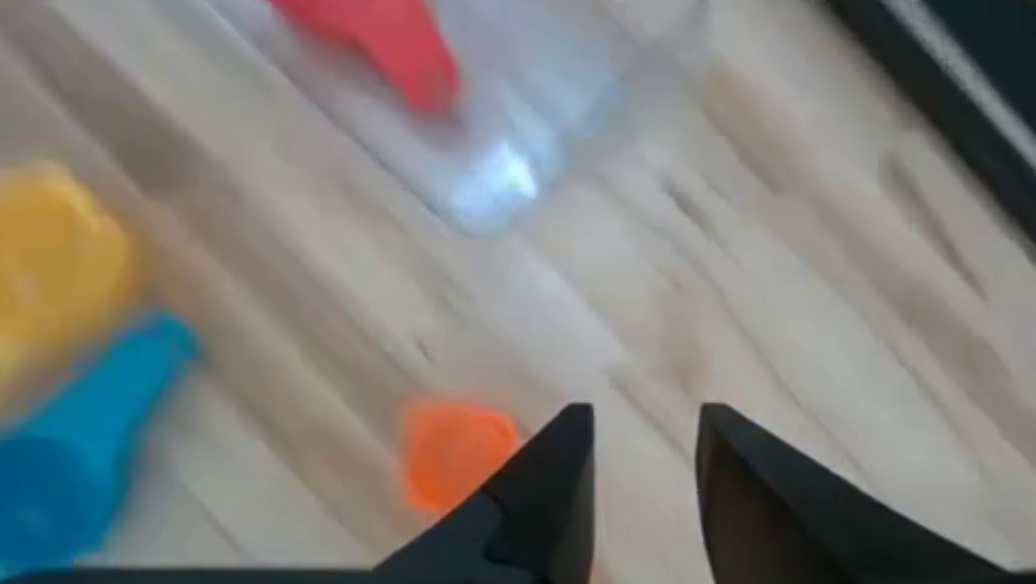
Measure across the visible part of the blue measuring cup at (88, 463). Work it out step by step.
Real size ≈ 5.8 cm
Endpoints: (45, 407), (121, 505)
Size in the image = √((121 − 45)² + (505 − 407)²) = 124 px
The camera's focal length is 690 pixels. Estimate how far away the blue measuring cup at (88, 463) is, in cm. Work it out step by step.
Depth = focal length × real size / size in the image = 690 × 5.8 / 124 = 32.3 cm
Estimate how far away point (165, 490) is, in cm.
35.0
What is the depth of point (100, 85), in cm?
35.9
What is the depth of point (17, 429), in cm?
31.4
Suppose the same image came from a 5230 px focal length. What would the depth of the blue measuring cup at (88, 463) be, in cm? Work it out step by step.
Depth = focal length × real size / size in the image = 5230 × 5.8 / 124 = 244.6 cm
